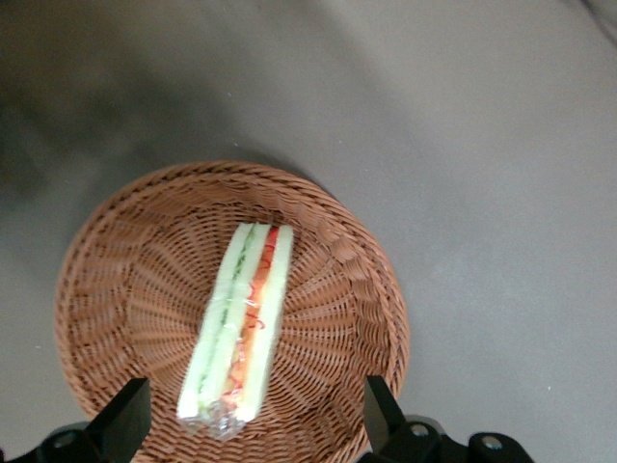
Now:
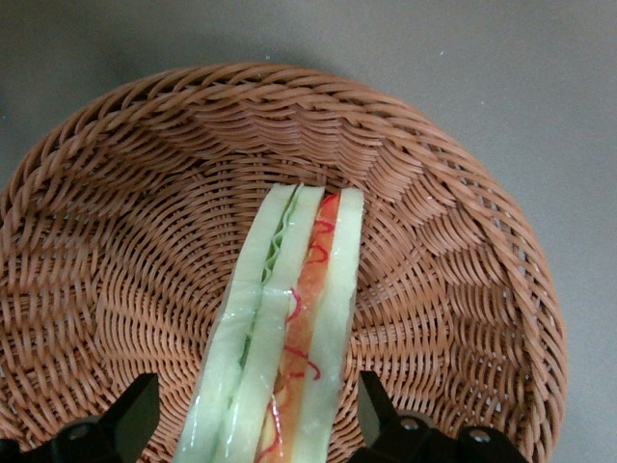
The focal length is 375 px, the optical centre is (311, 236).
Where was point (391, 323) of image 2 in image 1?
[316, 306]
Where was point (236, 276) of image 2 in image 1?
[218, 277]
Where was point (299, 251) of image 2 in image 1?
[254, 262]
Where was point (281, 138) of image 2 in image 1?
[245, 196]
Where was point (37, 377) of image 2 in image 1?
[91, 349]
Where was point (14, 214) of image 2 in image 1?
[86, 245]
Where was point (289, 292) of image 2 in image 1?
[248, 284]
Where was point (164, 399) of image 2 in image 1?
[173, 365]
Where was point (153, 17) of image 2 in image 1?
[165, 120]
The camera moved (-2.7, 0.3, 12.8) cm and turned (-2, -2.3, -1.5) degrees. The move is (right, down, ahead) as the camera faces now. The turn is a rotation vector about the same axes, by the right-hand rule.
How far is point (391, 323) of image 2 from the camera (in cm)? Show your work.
Match in image 1: (316, 306)
Lens distortion: small
Without the rotation = (316, 306) rotated by (2, 2.3, 1.5) degrees = (329, 293)
Parallax in x = 329 - 391 = -62 px
Pixels from centre = 329 - 311 = 18 px
Depth = (focal length * move right - pixels from centre * move ahead) / parallax = (375 * (-2.7) - 18 * 12.8) / (-62) = (-1012.5 - 230.4) / (-62) = -1242.9 / (-62) = 20.0 cm
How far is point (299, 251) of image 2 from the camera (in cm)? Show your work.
Match in image 1: (254, 262)
Lens distortion: small
Without the rotation = (254, 262) rotated by (2, 2.3, 1.5) degrees = (269, 247)
Parallax in x = 269 - 299 = -30 px
Pixels from centre = 269 - 311 = -42 px
Depth = (focal length * move right - pixels from centre * move ahead) / parallax = (375 * (-2.7) - (-42) * 12.8) / (-30) = (-1012.5 - (-537.6)) / (-30) = -474.9 / (-30) = 15.8 cm
